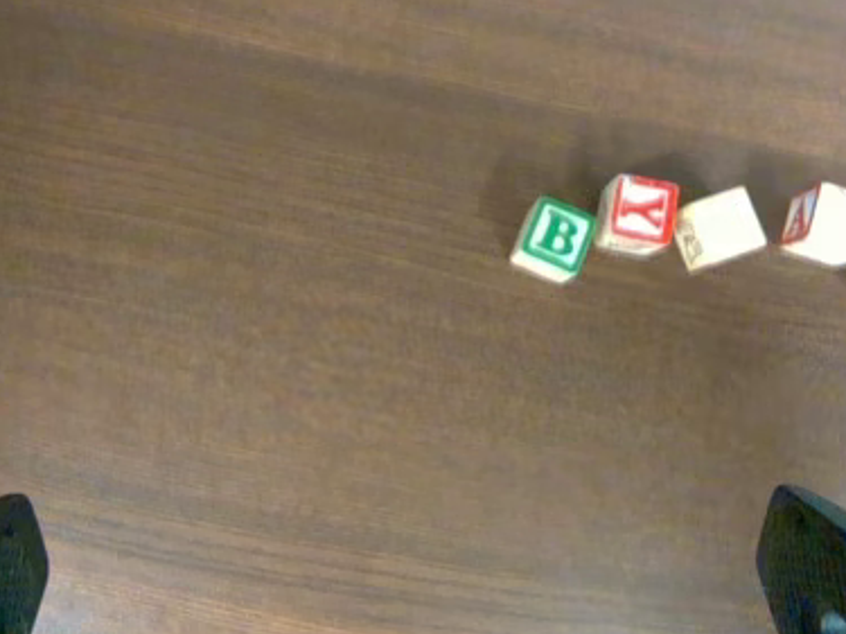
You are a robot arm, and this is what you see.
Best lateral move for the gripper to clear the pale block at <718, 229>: left.
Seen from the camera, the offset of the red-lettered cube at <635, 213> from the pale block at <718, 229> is 4.0 cm to the left, 0.8 cm up and 0.0 cm forward.
